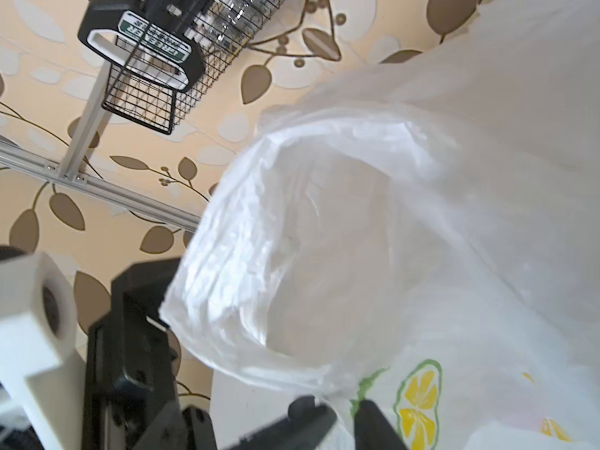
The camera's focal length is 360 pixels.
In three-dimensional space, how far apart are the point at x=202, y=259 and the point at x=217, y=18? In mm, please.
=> 309 millimeters
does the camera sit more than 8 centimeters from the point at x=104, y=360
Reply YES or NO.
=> YES
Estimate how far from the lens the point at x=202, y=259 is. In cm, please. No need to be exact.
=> 11 centimeters
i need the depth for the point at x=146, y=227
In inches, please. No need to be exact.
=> 36 inches
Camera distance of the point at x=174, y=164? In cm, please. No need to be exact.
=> 78 centimeters
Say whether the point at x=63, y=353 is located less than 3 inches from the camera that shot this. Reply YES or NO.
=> NO
